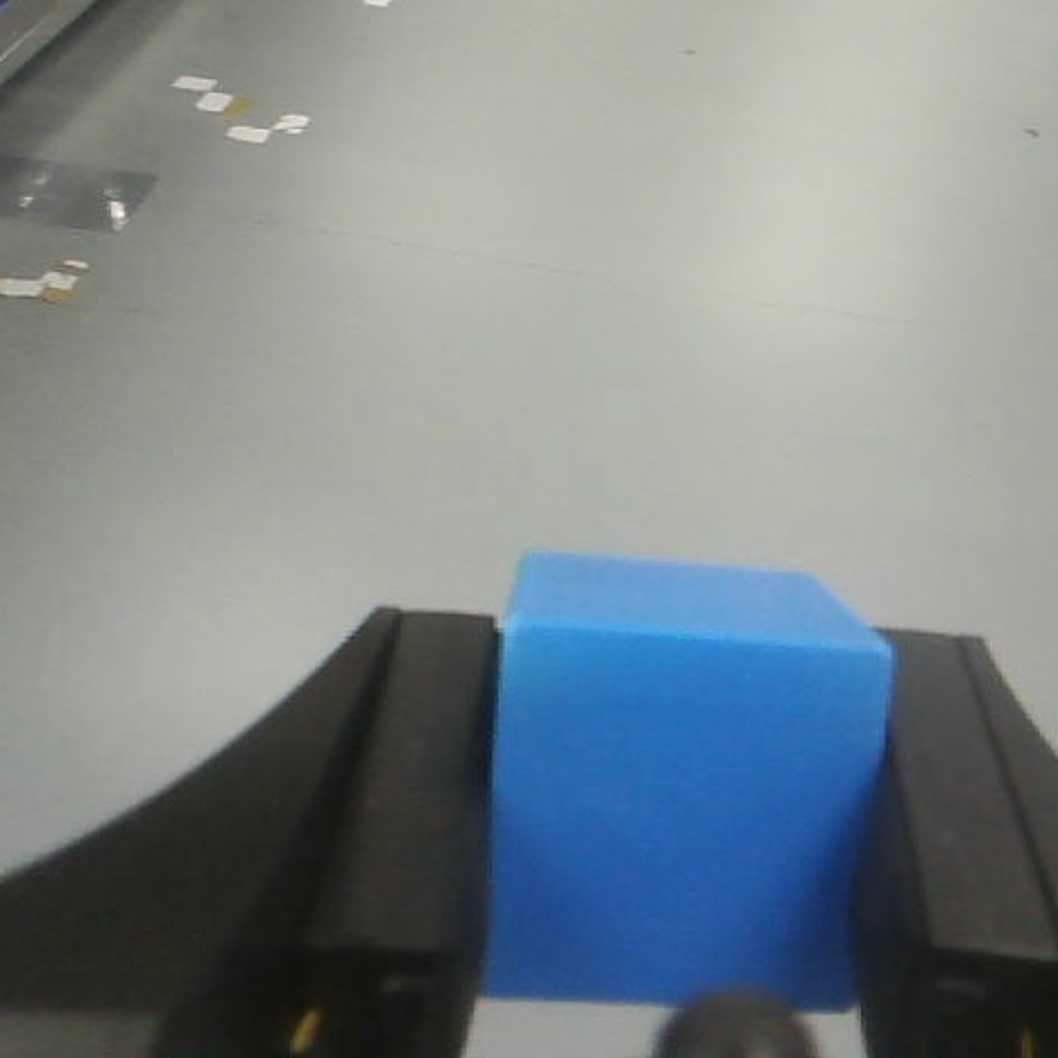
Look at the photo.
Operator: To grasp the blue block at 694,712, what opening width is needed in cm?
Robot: About 3.4 centimetres
